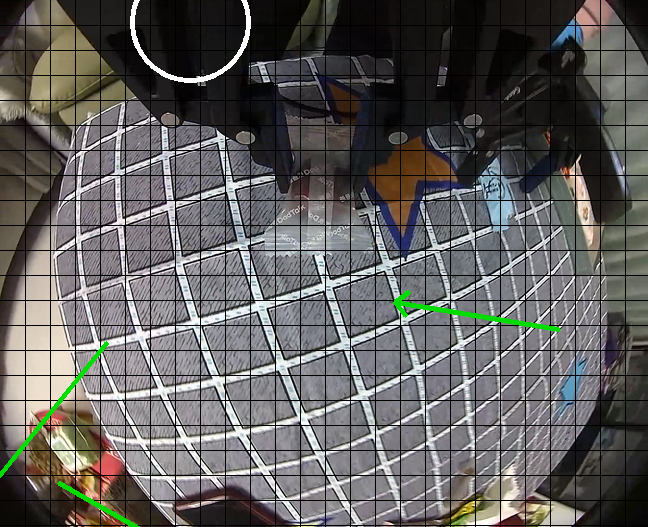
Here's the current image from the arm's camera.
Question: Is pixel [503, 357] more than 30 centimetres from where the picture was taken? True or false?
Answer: false

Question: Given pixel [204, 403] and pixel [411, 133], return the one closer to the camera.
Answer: pixel [411, 133]

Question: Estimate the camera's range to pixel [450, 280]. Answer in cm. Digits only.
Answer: 17.0

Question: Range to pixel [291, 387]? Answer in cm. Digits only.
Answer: 14.3

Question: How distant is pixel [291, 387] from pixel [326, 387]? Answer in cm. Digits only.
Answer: 2.2

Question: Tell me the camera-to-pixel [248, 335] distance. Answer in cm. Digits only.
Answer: 14.2

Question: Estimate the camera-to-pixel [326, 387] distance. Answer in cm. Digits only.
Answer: 14.8

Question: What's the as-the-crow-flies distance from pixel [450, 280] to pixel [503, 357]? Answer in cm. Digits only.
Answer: 9.8

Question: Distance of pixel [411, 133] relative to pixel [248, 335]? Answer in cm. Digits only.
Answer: 13.5

